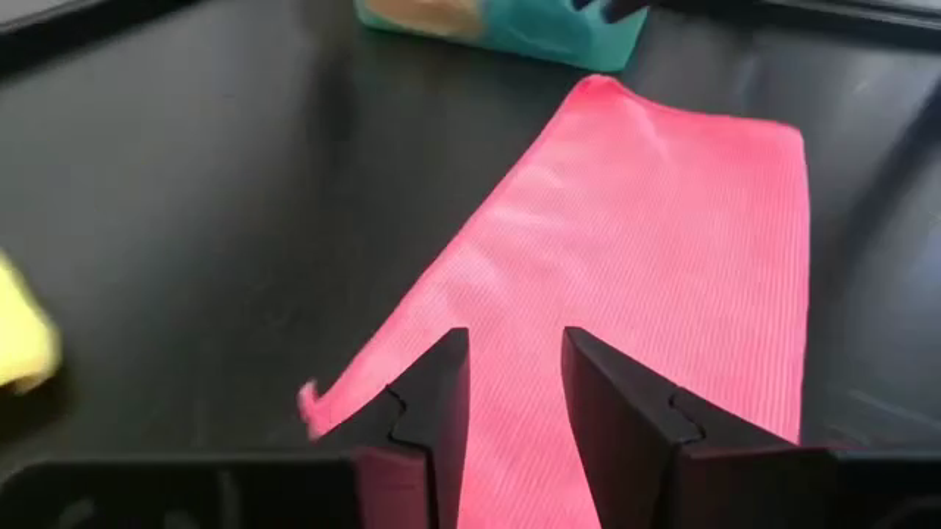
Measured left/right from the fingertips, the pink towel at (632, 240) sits 3in to the right.
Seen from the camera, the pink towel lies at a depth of 9in.
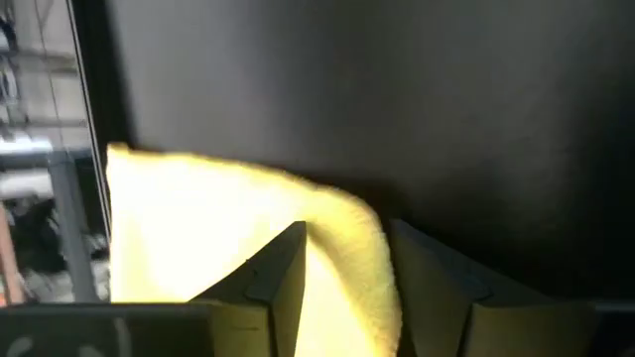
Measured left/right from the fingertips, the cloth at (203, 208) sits 3in to the left.
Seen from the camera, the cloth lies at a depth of 7in.
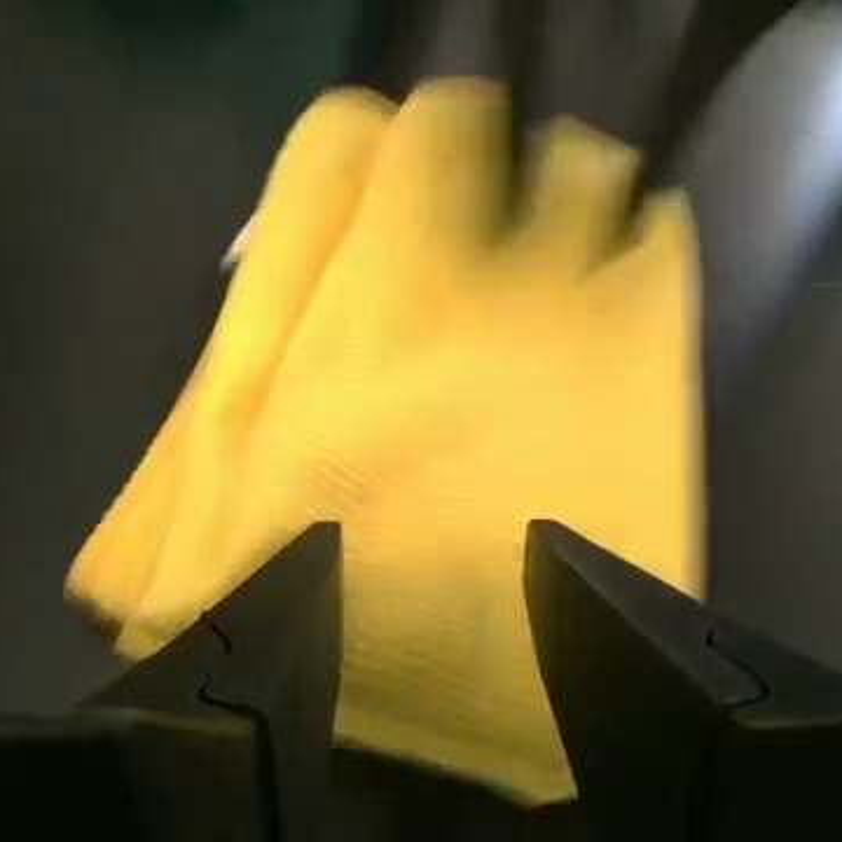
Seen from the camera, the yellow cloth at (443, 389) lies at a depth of 6in.
